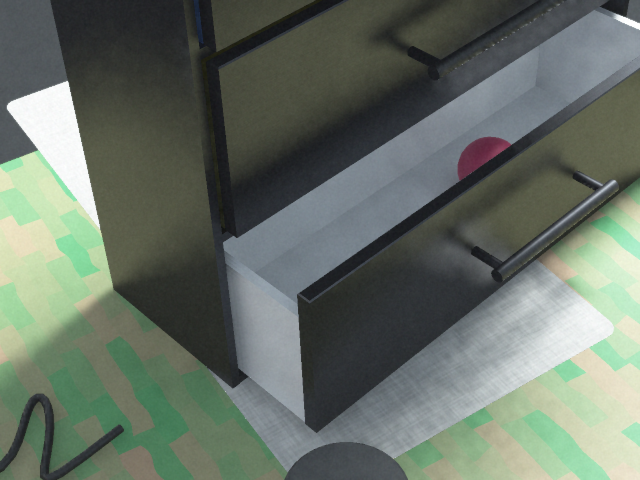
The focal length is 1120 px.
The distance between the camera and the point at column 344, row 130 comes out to 30.6in.
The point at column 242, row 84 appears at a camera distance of 26.8in.
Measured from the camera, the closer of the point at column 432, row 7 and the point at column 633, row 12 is the point at column 432, row 7.
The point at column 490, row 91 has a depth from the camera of 42.0in.
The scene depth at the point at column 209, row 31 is 25.4in.
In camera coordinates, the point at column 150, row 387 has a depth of 33.8in.
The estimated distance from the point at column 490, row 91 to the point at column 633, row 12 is 73.7in.
